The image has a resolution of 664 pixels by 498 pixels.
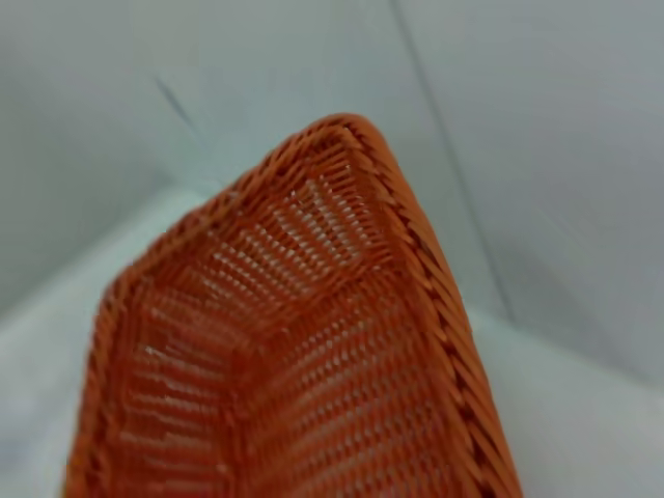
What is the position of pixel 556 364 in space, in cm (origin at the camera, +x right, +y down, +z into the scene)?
(13.9, 7.3, 40.3)

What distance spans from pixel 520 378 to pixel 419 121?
0.592ft

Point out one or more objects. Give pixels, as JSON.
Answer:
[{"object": "lifted orange basket", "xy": [301, 352]}]

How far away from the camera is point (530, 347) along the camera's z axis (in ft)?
1.370

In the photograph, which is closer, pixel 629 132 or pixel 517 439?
pixel 629 132

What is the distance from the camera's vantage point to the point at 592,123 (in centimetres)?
26.0

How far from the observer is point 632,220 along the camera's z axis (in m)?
0.283

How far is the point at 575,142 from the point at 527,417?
18.6 cm

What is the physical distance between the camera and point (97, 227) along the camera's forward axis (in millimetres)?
817

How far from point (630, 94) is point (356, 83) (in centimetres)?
16.1

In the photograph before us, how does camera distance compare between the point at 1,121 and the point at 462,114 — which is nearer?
the point at 462,114

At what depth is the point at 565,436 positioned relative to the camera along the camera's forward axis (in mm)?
368

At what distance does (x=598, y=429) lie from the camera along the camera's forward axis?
14.36 inches

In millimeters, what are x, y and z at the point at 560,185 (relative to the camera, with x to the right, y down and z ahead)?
(106, -31, 301)

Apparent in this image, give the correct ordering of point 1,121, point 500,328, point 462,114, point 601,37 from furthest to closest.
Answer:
point 1,121 → point 500,328 → point 462,114 → point 601,37

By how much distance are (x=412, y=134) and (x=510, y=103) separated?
8.0 centimetres

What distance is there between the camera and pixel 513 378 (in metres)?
0.408

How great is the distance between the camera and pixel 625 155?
25.9cm
